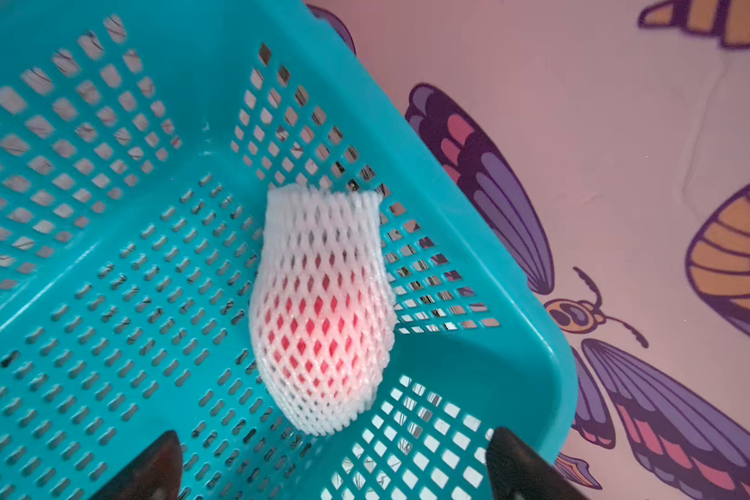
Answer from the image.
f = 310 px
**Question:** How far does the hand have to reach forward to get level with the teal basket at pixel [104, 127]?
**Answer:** 8.5 cm or so.

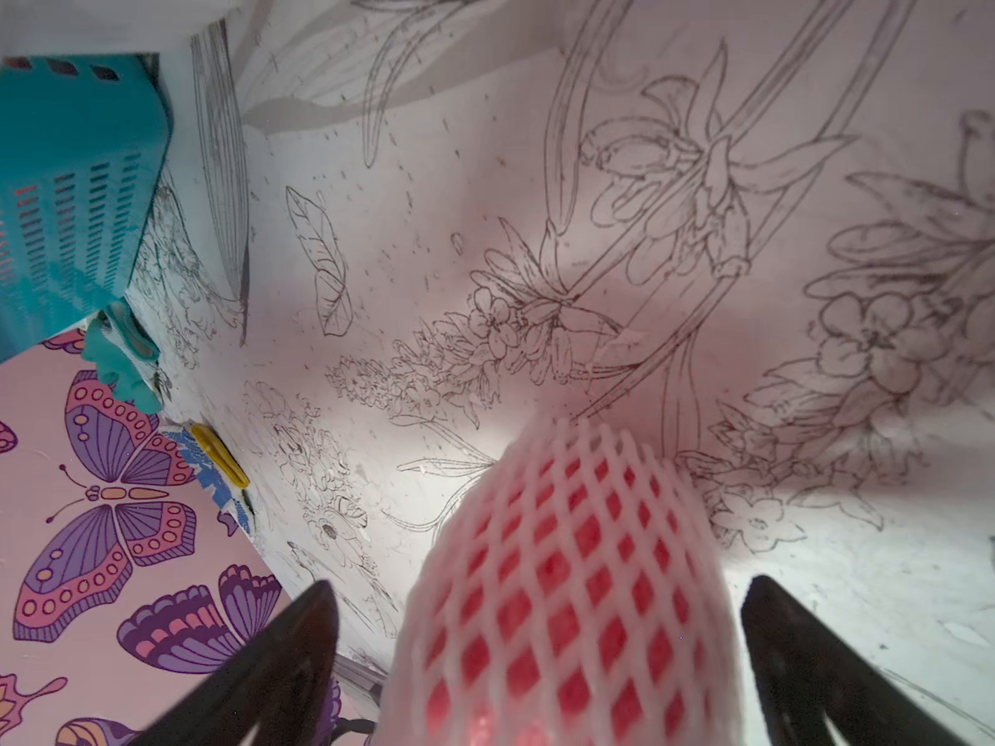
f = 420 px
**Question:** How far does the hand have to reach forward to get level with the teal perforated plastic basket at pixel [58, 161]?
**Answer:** 12.3 cm or so.

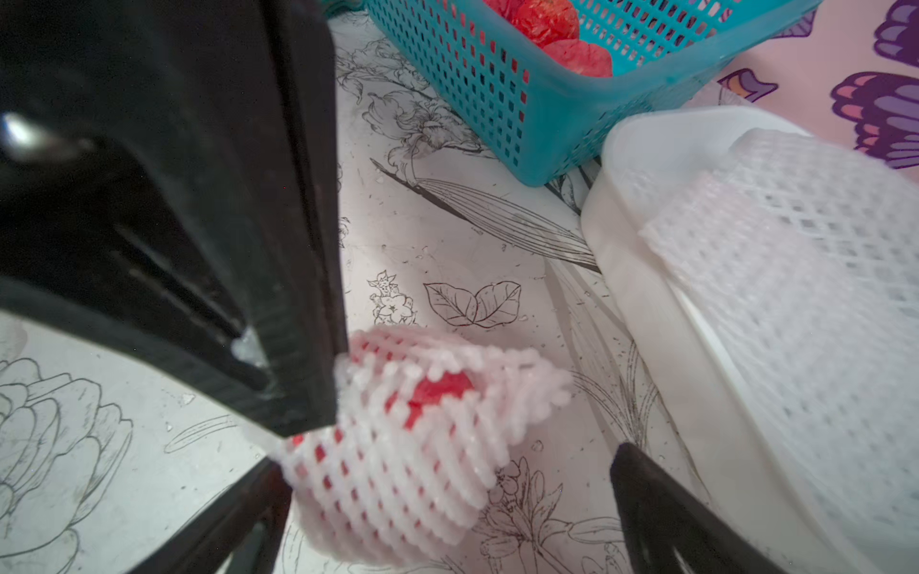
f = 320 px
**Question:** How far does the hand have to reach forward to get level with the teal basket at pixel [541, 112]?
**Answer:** 15.1 cm or so.

